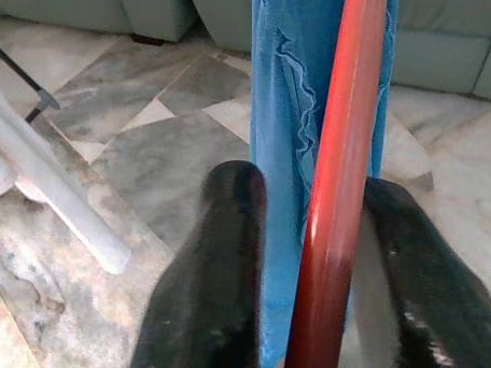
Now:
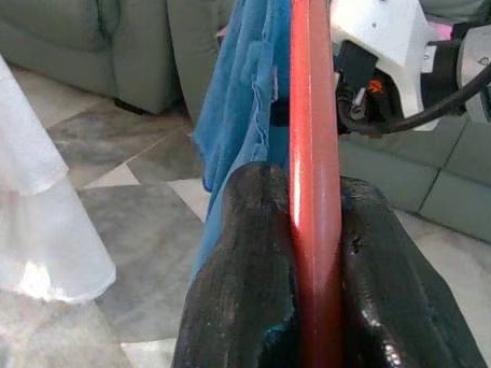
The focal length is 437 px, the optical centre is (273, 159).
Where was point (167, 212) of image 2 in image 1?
[208, 139]
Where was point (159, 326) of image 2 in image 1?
hidden
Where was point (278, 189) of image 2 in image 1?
on the gripper
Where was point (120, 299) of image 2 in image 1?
[179, 230]
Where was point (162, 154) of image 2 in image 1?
[191, 82]
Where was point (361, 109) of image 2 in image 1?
moved
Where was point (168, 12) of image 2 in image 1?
out of view
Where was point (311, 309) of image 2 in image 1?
on the gripper
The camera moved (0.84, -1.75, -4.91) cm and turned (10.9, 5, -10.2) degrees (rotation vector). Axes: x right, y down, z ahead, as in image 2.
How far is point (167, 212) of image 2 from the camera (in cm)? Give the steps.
Same point in image 1: (208, 139)
Lens distortion: small
Corrected for the turn = (208, 139) rotated by (-10.9, -5, 10.2) degrees = (165, 208)
Disparity in y = 208 - 212 = -4 px, too small to triangulate
Depth ≈ 111.3 cm
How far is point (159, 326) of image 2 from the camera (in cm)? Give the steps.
Same point in image 1: hidden, so can't triangulate
Depth ≈ 89.0 cm
